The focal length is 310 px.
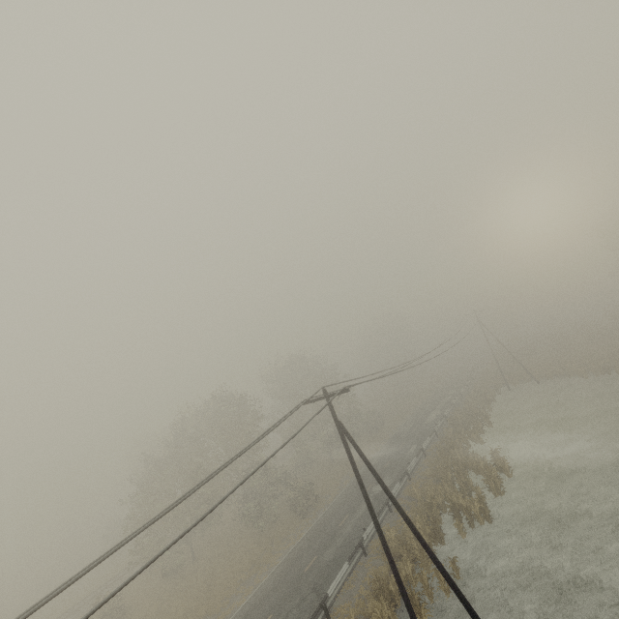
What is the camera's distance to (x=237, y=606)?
22.0m

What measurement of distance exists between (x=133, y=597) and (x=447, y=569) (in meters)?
30.2

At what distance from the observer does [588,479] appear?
2097cm

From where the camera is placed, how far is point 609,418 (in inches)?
1076

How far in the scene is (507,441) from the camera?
31.0m

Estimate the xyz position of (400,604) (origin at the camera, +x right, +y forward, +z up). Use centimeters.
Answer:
(504, 1708, -1625)

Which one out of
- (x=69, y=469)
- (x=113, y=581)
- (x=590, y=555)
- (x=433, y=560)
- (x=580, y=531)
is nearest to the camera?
(x=433, y=560)

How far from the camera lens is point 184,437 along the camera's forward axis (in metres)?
33.9

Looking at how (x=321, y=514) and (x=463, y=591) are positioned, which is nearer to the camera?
(x=463, y=591)

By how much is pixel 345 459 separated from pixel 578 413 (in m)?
27.2

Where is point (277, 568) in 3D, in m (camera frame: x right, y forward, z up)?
(-2.56, 24.45, -20.44)

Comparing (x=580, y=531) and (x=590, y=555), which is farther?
(x=580, y=531)

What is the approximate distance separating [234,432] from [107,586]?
839 inches

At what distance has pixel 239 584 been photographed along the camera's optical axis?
80.5 ft

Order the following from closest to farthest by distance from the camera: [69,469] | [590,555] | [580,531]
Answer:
1. [590,555]
2. [580,531]
3. [69,469]

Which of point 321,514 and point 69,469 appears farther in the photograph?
point 69,469
